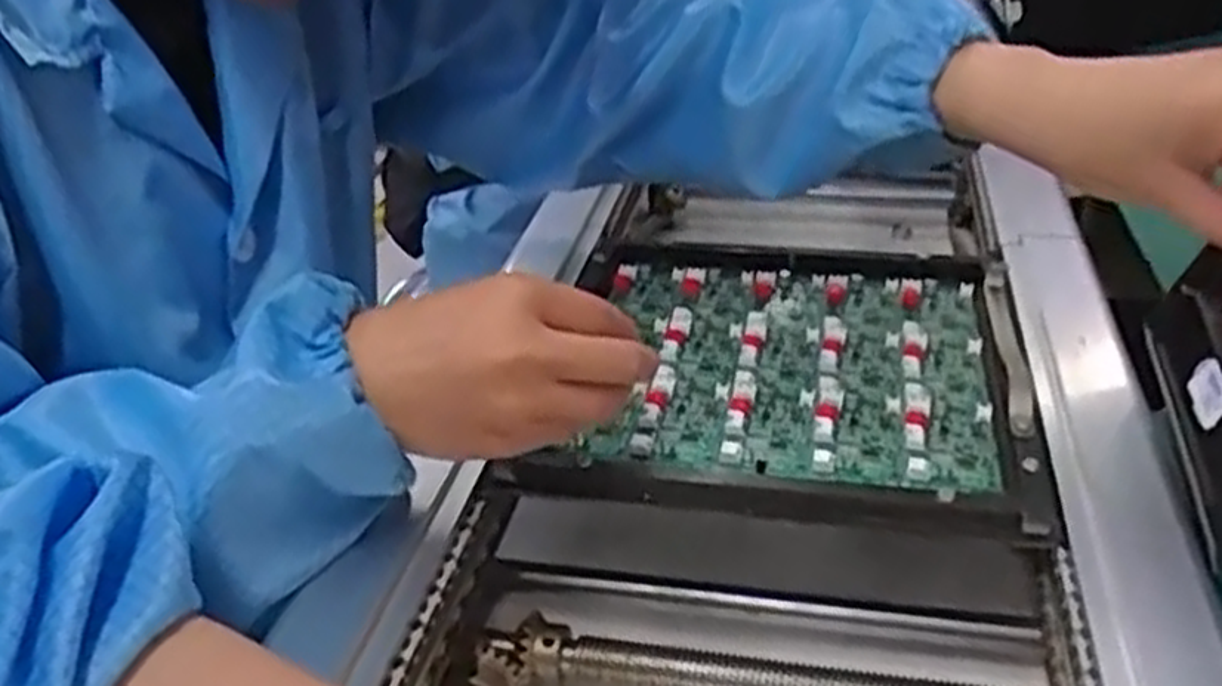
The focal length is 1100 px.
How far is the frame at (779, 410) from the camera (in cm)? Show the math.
Edges: (493, 466), (1057, 519)
Actual size ≈ 26.8 cm
Size in pixels = √((1057 - 493)² + (519 - 466)²) = 566 px
Distance = focal length × actual size / size in pixels = 1100 × 26.8 / 566 = 52.1 cm
